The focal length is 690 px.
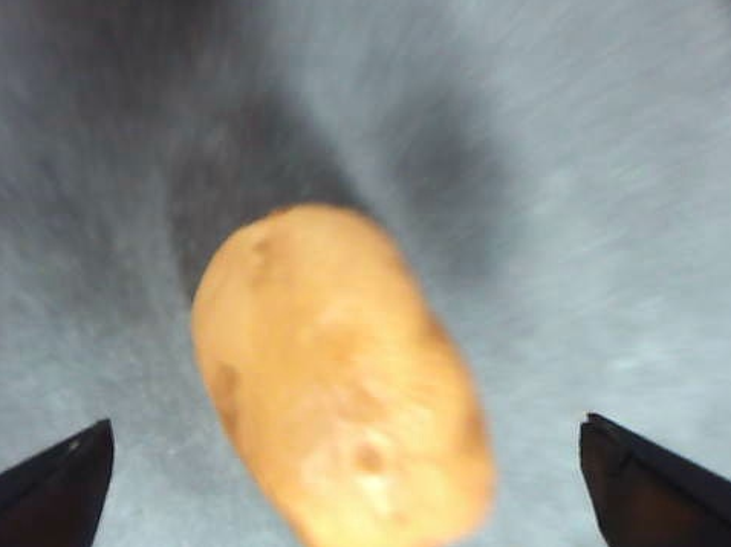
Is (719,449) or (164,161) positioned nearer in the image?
(164,161)

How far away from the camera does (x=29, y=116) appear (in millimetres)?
184

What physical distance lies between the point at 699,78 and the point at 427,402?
15.7 centimetres

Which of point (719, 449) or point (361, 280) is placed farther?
point (719, 449)

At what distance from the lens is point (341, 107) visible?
0.667ft

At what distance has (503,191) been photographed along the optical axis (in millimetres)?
214

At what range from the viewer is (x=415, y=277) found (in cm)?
20.7

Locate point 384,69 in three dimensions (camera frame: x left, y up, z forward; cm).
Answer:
(-0.6, 6.0, 20.7)

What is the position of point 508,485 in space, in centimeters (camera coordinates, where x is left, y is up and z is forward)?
(-4.4, -6.5, 21.3)

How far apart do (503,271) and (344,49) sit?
0.266 ft

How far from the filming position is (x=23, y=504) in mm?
96

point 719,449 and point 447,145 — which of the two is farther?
point 719,449

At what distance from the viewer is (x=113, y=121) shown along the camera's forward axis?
189 mm

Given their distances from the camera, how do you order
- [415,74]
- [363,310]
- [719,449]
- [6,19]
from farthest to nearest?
[719,449], [415,74], [6,19], [363,310]

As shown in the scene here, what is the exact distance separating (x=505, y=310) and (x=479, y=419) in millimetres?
67

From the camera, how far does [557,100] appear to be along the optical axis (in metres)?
0.219

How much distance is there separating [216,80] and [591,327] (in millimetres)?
136

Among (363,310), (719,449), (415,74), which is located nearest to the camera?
(363,310)

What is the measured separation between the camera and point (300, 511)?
141mm

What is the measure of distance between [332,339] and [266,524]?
3.19 inches

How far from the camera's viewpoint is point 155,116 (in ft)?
0.627

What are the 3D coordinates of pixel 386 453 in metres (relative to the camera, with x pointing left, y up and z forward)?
(-0.004, -0.036, 0.138)

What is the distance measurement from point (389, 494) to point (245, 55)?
127mm
